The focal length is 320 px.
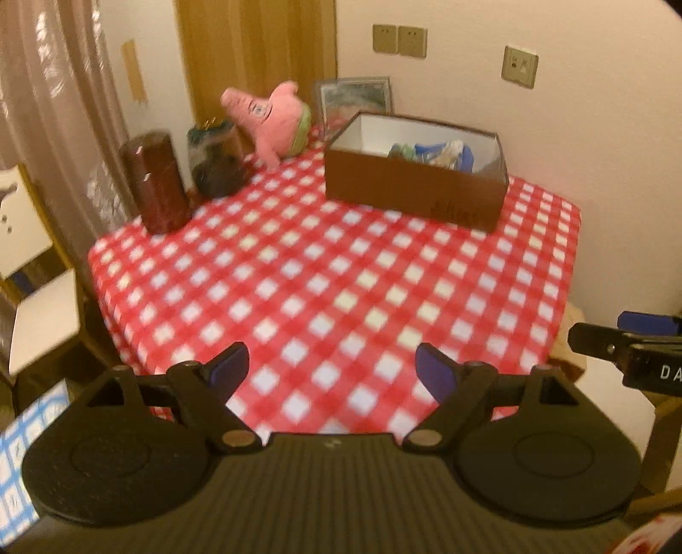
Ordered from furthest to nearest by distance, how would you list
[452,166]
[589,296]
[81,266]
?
[81,266] > [589,296] > [452,166]

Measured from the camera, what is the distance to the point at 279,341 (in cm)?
41.6

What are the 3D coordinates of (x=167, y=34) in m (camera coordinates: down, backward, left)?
(-0.544, -0.506, 0.380)

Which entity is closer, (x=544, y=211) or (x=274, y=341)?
(x=274, y=341)

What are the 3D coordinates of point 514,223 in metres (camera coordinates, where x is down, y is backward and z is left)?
(-0.098, -0.575, -0.375)

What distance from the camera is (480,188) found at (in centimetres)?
49.5

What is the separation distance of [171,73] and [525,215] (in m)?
0.880

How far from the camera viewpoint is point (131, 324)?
42.7cm

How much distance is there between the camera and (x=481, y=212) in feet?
1.730

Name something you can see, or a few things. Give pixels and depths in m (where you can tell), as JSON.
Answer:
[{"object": "blue cloth", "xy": [465, 156], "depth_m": 0.549}, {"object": "white chair", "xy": [47, 317]}, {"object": "pink star plush", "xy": [273, 119], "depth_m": 0.677}, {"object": "dark red canister", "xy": [156, 183], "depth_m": 0.510}, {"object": "brown cardboard box", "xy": [414, 188], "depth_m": 0.546}, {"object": "red-checked table", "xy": [333, 281], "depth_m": 0.490}]

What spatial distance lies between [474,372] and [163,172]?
0.594m

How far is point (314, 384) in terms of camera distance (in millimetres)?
370

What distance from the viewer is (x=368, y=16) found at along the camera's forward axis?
27.22 inches

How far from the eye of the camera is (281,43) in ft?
2.225

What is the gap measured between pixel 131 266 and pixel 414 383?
530mm

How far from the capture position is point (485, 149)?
653 millimetres

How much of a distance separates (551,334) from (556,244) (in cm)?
23.7

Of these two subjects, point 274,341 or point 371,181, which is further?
point 371,181
